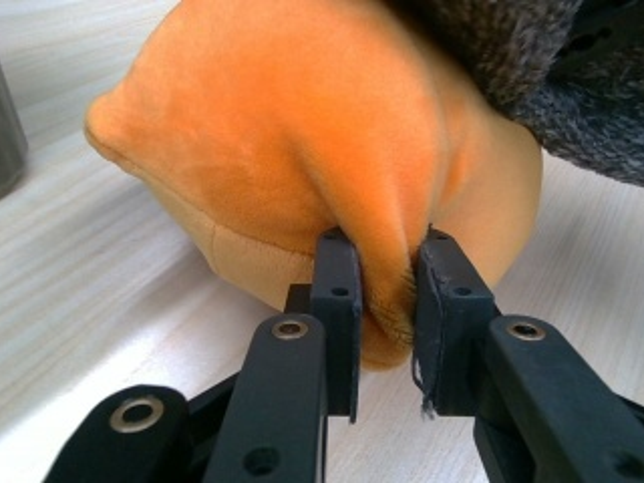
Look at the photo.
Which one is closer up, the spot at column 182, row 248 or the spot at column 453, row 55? The spot at column 453, row 55
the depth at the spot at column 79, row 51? 25.3 centimetres
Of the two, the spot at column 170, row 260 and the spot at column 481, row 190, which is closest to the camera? The spot at column 481, row 190
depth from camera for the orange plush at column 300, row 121 10.5 centimetres
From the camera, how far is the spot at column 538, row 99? 12.2 centimetres
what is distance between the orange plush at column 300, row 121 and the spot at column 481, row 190 4.8 centimetres
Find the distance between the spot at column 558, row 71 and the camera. 11.9 centimetres
